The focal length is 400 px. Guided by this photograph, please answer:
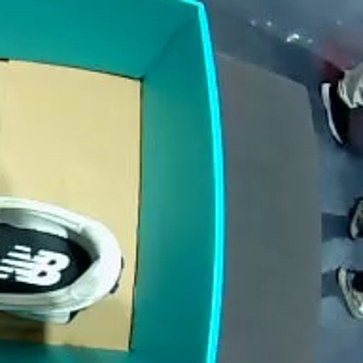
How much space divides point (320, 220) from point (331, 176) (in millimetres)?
1359

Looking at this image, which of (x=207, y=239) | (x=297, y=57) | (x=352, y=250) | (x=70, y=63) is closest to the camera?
(x=207, y=239)

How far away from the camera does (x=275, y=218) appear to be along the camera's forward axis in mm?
500

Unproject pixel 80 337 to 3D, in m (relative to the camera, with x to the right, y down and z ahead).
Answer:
(-0.088, 0.142, 0.339)

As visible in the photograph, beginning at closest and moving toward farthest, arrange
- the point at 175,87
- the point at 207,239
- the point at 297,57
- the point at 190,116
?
the point at 207,239, the point at 190,116, the point at 175,87, the point at 297,57

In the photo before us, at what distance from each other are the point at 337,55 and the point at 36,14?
2.039 metres

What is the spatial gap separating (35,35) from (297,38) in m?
1.876

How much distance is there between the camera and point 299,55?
1955 mm

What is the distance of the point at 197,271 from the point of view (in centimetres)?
28.7

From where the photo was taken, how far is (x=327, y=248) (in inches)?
65.65

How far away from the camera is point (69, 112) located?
0.391 meters

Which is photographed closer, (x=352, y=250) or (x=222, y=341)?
(x=222, y=341)

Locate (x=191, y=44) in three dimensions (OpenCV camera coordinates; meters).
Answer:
(0.016, -0.117, 0.337)

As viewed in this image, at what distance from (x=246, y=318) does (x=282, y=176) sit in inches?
7.38

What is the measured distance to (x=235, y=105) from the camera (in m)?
0.516

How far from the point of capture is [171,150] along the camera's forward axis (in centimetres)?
35.6

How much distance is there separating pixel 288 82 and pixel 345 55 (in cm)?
170.1

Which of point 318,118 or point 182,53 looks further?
point 318,118

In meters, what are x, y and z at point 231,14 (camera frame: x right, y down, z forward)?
(0.300, -0.804, 1.851)

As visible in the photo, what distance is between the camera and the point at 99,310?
0.355 meters

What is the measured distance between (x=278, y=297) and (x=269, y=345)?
57mm

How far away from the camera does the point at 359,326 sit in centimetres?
171.9

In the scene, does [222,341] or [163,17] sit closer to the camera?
[163,17]
